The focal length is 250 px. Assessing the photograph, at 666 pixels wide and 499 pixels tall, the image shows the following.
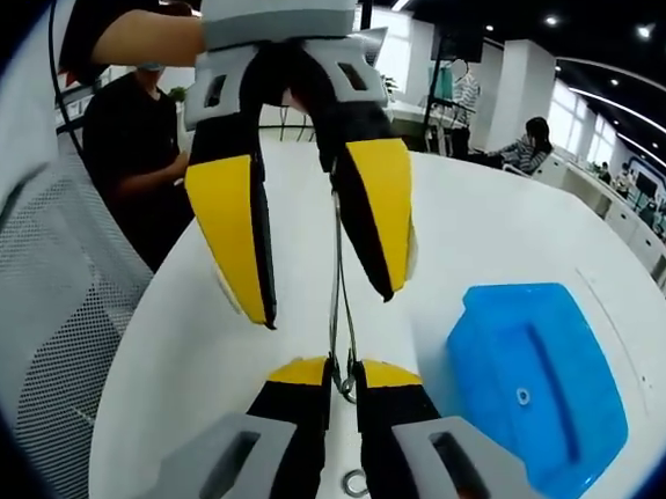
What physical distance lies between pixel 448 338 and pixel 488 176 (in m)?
0.536

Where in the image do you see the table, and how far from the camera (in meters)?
[196,359], 0.142 meters

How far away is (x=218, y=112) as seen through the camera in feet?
0.223

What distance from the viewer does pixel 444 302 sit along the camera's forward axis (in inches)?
7.80

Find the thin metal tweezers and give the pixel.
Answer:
(342, 291)

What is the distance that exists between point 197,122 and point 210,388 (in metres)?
0.152

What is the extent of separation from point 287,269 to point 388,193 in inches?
6.56

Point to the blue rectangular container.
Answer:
[560, 337]

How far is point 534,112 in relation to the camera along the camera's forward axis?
2.440m

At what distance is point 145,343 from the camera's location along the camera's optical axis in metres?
0.142

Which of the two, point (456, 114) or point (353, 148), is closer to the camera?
point (353, 148)

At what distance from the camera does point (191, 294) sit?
7.38 inches

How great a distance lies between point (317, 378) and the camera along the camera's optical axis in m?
0.086

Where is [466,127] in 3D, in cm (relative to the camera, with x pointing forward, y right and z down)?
(187.8, 125.5, -116.9)

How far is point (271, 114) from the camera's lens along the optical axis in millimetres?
3722

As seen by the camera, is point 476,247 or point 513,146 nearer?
point 476,247

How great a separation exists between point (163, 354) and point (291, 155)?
0.441m

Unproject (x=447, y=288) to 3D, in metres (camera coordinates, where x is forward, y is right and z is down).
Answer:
(0.211, 0.108, 0.037)

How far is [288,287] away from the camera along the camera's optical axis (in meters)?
0.204
